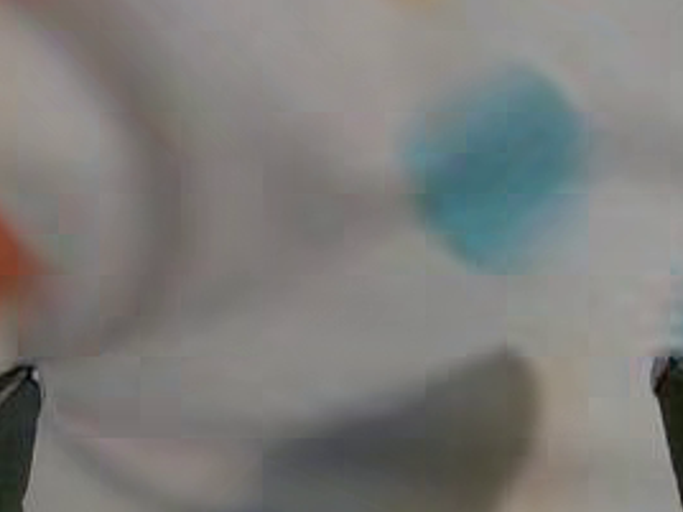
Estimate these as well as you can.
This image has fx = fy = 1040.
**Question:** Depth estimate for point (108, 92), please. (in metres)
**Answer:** Approximately 0.093m.

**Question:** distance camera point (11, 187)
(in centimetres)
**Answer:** Close to 9.0cm.

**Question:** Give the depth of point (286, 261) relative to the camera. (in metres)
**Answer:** Maybe 0.113m.

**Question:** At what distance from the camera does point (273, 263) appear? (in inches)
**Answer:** That's 4.4in.

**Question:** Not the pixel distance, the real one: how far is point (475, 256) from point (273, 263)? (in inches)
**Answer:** My estimate is 1.1in.

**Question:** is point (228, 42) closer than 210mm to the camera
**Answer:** yes

